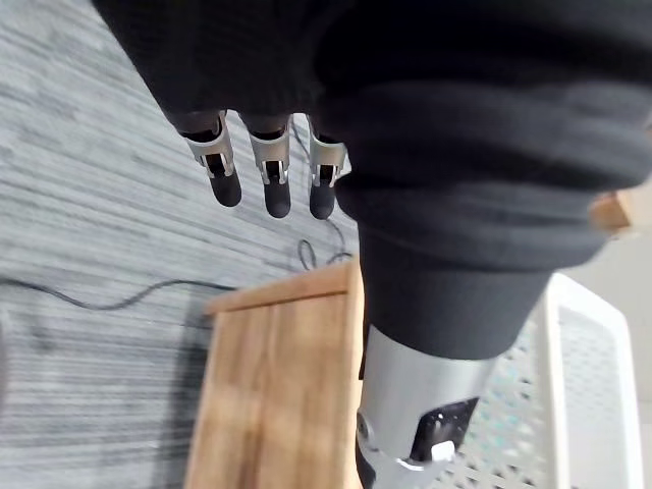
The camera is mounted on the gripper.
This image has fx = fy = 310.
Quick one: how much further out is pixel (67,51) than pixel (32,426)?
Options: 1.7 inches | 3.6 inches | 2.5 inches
3.6 inches
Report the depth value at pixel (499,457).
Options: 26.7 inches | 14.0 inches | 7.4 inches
7.4 inches
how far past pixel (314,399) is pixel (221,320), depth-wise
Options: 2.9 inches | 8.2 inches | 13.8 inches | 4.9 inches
8.2 inches
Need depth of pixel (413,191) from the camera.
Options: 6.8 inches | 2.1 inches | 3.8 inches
2.1 inches
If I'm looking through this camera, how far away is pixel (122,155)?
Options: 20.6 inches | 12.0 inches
20.6 inches
